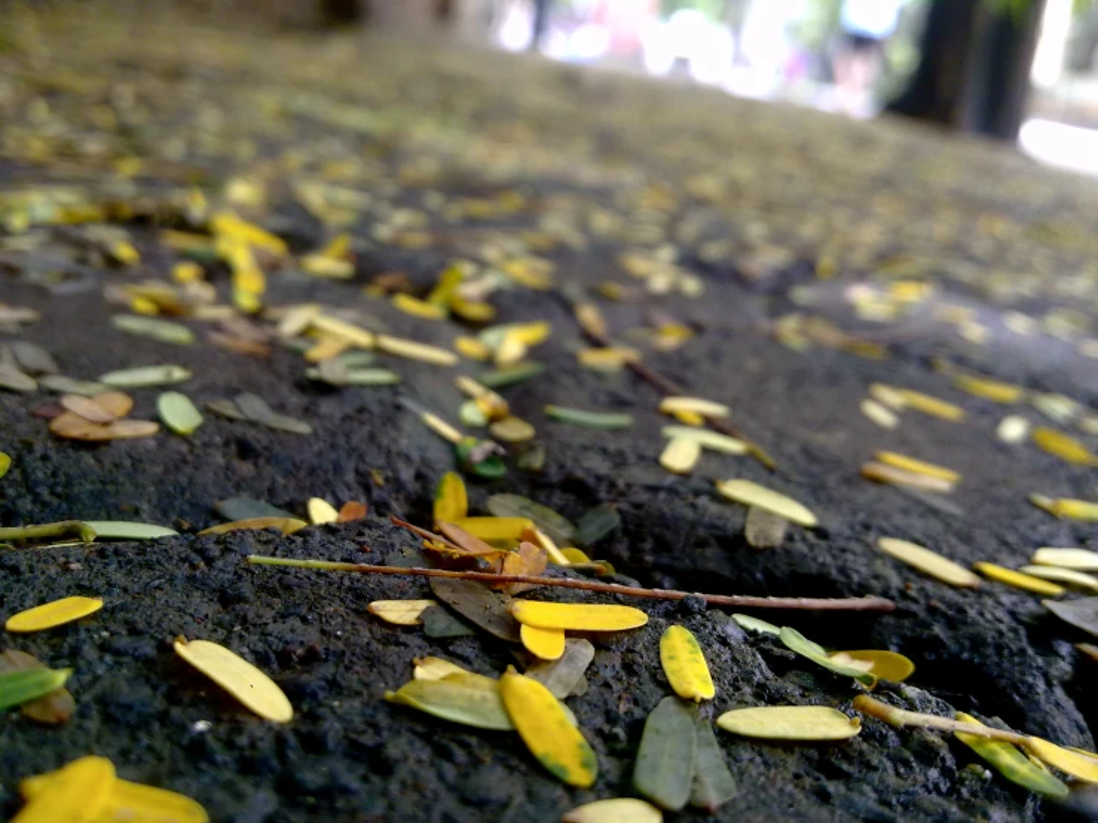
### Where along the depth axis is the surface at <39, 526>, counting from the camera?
168 mm.

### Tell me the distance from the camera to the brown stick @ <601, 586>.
168 mm.

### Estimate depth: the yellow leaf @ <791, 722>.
153 mm.

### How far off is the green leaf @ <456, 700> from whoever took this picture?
147 mm.

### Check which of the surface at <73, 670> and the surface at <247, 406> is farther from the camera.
The surface at <247, 406>.

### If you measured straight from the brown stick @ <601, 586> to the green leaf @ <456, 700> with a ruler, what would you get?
29 mm.

